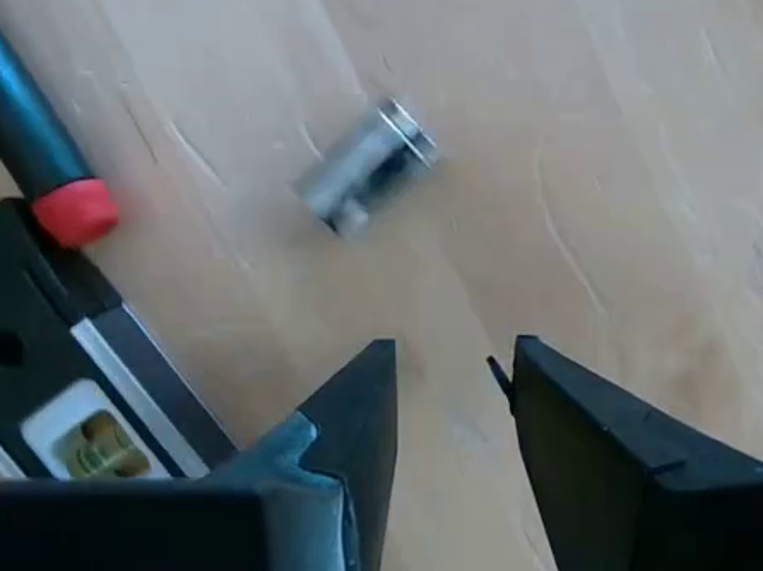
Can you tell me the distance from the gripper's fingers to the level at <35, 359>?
approximately 9.1 cm
